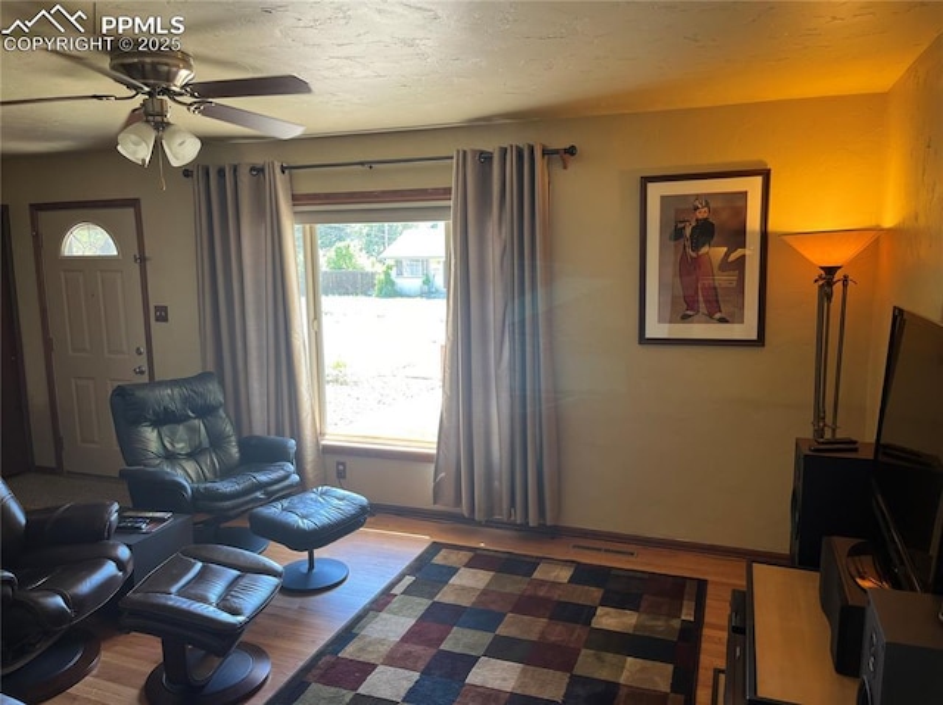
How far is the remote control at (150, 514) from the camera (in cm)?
310.4
